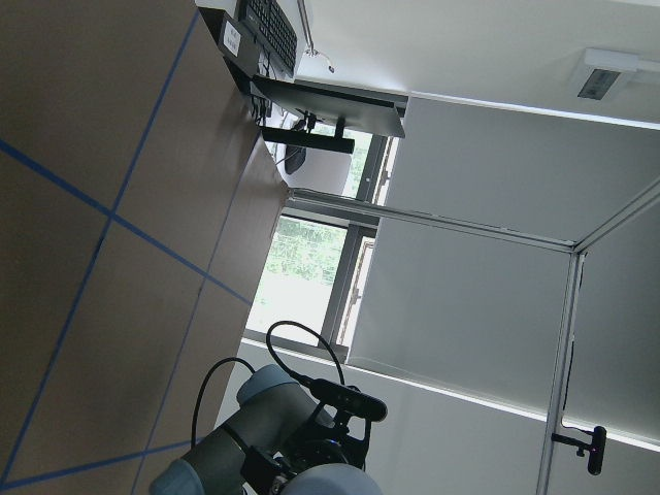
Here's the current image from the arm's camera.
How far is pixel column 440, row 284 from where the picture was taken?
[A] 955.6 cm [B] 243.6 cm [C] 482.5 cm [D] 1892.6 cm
[B] 243.6 cm
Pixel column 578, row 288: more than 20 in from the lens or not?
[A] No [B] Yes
[B] Yes
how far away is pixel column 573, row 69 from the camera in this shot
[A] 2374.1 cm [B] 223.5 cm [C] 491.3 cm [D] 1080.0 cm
[B] 223.5 cm
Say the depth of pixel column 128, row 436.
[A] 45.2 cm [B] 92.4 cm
[B] 92.4 cm
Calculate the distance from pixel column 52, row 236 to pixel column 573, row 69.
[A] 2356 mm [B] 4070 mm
[A] 2356 mm
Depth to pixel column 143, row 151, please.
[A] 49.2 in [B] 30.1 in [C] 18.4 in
[B] 30.1 in
